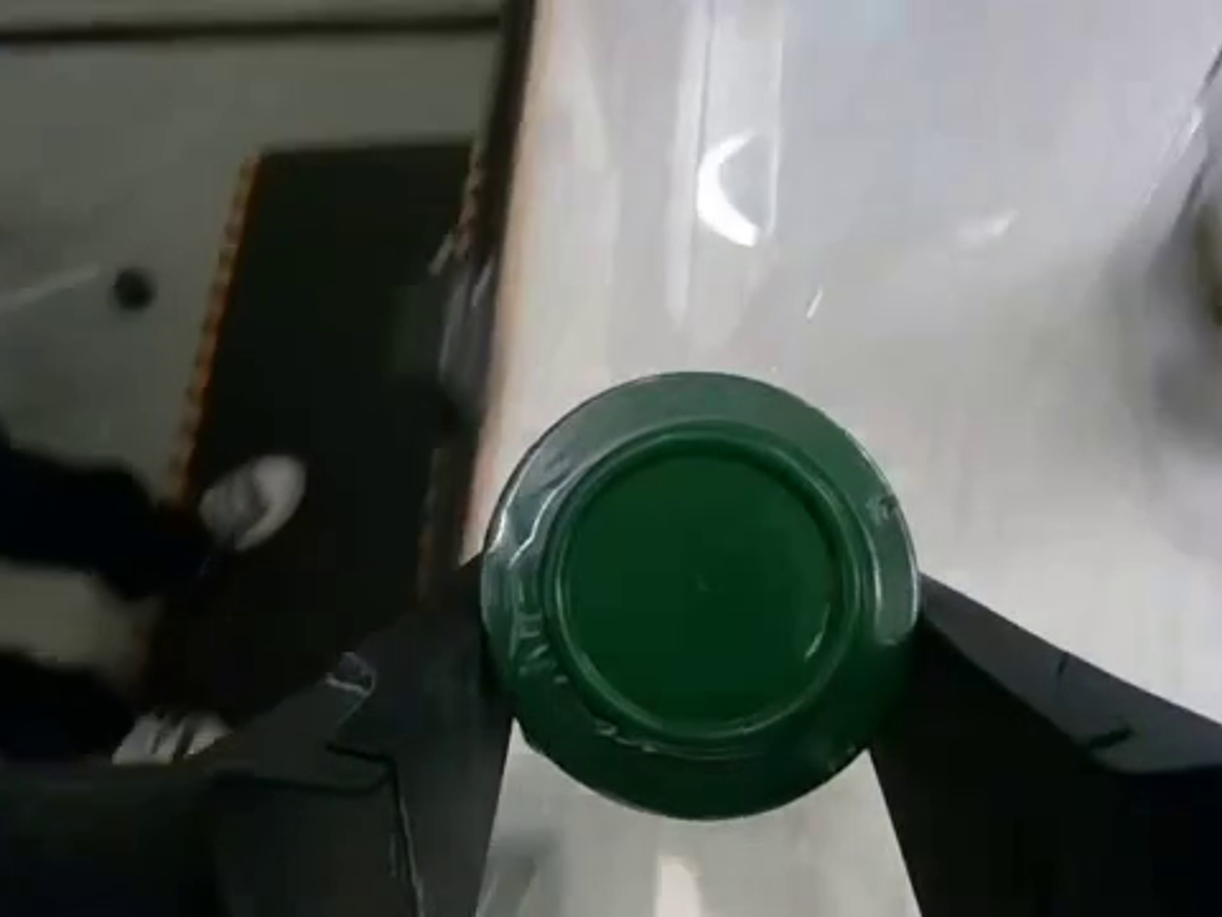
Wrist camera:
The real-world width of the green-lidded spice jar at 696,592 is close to 4.5 cm.
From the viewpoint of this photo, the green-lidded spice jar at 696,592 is 8.4 cm away.
